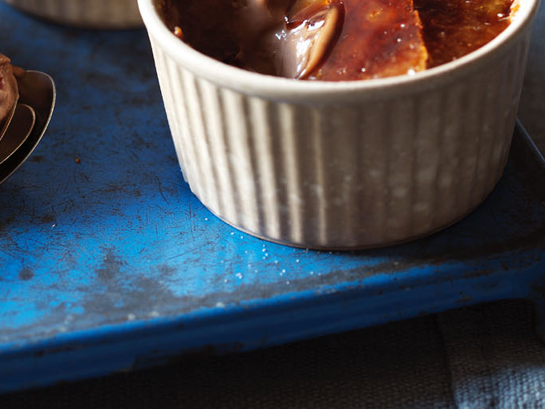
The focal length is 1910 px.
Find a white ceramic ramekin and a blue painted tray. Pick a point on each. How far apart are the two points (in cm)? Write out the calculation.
White ceramic ramekin: pixel (349, 123), depth ≈ 42.5 cm
Blue painted tray: pixel (24, 238), depth ≈ 46.0 cm
Gap across the image ≈ 7.9 cm
Depth gap = 46.0 - 42.5 = 3.5 cm
Distance = sqrt(gap across the image^2 + depth gap^2) = sqrt(7.9^2 + 3.5^2) = 8.6 cm
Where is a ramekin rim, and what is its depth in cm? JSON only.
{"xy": [324, 87], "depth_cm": 42.0}
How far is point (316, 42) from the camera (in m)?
0.44
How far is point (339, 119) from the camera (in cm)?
42.4
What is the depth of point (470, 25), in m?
0.45
